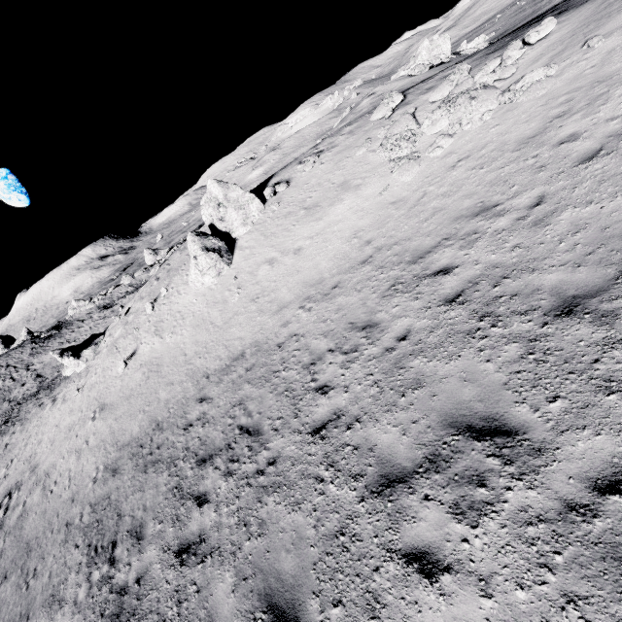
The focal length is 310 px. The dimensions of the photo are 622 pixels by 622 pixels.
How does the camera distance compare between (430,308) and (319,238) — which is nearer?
(430,308)

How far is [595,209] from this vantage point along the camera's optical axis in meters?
5.82

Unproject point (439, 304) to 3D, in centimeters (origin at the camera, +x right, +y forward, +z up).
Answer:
(291, 703, 14)

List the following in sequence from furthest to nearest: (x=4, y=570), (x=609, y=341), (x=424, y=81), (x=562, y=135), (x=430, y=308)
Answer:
(x=424, y=81)
(x=4, y=570)
(x=562, y=135)
(x=430, y=308)
(x=609, y=341)

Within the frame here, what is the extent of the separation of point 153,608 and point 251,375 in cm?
583

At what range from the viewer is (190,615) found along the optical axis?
19.0ft

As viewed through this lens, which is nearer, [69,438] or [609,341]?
[609,341]

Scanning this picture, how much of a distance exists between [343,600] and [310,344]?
5.95 meters

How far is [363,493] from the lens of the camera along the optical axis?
208 inches

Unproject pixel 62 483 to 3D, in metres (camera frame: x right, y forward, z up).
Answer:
(-10.42, 13.05, -7.24)

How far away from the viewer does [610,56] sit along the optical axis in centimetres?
807

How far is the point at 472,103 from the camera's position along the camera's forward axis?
11172 mm

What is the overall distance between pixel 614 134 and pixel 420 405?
709 centimetres

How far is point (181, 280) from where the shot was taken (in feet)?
63.3

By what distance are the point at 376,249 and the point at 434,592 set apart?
28.7 feet

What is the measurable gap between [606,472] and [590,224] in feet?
14.7

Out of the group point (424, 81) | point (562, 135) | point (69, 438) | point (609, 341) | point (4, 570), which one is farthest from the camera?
point (424, 81)

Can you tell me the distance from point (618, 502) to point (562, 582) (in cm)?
101

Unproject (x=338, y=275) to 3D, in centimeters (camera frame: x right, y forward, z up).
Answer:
(99, 1112, 127)

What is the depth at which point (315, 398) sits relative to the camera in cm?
776

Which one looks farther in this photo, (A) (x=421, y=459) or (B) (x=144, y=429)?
(B) (x=144, y=429)

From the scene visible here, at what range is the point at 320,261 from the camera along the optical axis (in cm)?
1265

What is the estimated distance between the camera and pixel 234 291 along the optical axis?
1567 centimetres
